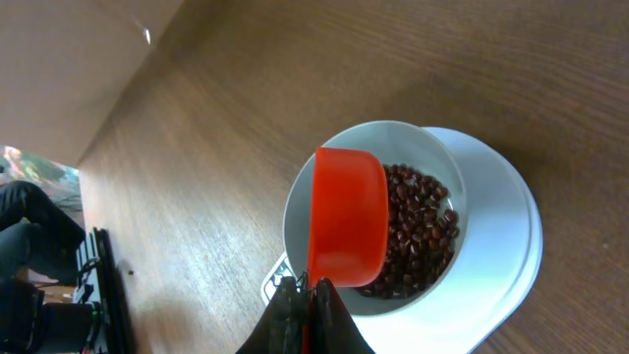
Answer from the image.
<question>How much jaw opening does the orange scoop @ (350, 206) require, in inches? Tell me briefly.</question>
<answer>The orange scoop @ (350, 206) measures 1.0 in across.</answer>
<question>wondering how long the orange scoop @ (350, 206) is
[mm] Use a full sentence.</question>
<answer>Measured along its longest side, the orange scoop @ (350, 206) is about 50 mm.</answer>
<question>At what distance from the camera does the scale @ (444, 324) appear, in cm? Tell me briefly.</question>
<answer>The camera is separated from the scale @ (444, 324) by 18.9 cm.</answer>
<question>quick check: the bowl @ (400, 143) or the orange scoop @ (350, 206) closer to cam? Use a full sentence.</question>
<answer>Measured from the camera, the closer of the bowl @ (400, 143) and the orange scoop @ (350, 206) is the orange scoop.</answer>
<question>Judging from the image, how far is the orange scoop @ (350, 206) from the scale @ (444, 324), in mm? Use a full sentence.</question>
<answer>The Euclidean distance from the orange scoop @ (350, 206) to the scale @ (444, 324) measures 132 mm.</answer>
